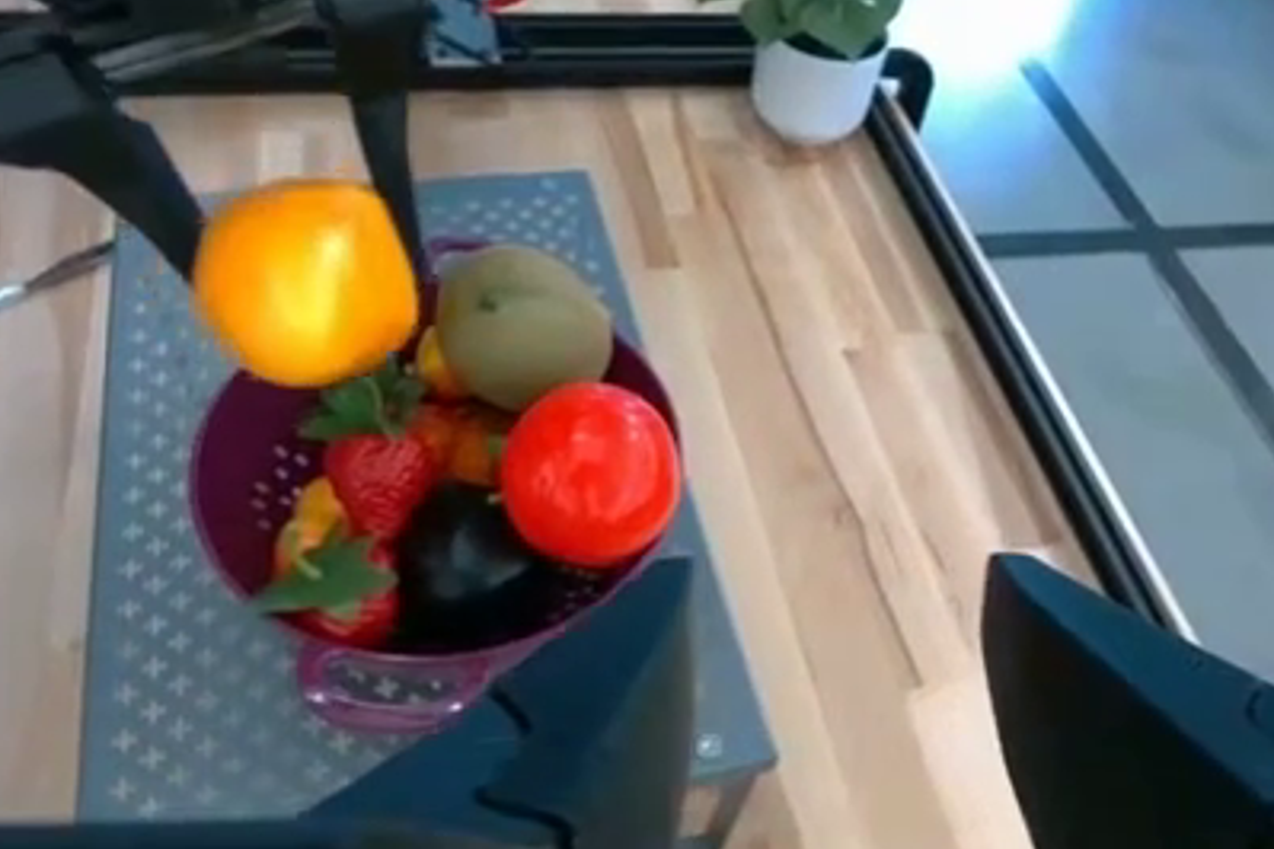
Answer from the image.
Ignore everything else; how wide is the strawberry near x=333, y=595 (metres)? That'd be about 0.032m.
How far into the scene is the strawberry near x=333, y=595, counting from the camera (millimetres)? Approximately 288mm.
